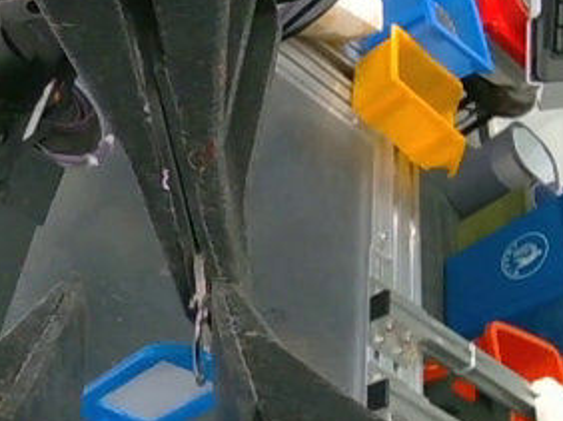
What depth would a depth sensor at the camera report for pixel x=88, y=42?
14.1 centimeters.
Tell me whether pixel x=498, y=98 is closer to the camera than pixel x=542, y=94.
No.
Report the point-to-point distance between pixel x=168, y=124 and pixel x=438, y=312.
242.9 centimeters.
